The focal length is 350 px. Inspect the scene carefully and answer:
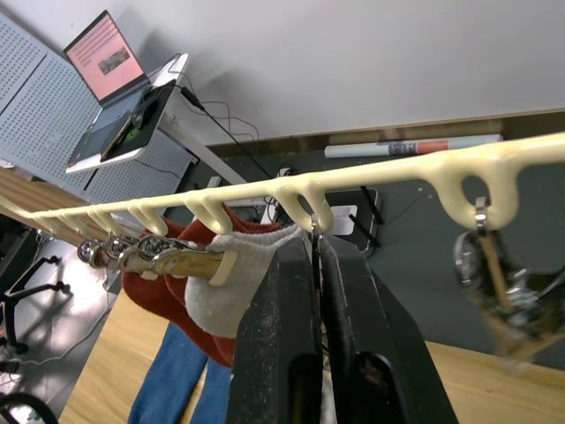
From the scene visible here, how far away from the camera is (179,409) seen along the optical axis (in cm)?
40.9

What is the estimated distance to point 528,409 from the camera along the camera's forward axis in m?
0.24

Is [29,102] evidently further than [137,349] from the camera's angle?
Yes

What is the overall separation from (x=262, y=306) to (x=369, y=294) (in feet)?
0.07

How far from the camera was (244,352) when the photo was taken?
0.202 ft

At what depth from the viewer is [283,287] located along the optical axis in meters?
0.07

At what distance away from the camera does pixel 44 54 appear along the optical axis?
146.1 centimetres

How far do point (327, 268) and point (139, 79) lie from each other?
1322 millimetres

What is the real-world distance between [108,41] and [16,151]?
2.168 ft

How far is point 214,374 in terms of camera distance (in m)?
0.41

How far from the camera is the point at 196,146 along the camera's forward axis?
120.8 cm

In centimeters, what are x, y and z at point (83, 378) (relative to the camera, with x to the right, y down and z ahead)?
(-32.4, 27.5, 55.3)

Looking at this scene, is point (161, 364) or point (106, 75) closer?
point (161, 364)

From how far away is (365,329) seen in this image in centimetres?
6.2

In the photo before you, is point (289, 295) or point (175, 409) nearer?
point (289, 295)

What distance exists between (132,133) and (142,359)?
790 millimetres

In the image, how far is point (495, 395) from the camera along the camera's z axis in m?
0.26

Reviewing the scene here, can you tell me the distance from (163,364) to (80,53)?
1.27 meters

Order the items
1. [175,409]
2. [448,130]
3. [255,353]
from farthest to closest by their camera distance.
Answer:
[448,130]
[175,409]
[255,353]

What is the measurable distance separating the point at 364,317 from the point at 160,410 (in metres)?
0.45

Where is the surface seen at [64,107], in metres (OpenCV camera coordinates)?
(-0.985, -0.455, 1.534)

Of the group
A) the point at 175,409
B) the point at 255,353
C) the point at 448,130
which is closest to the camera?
the point at 255,353

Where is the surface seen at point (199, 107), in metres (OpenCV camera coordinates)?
(-0.267, -0.325, 1.105)
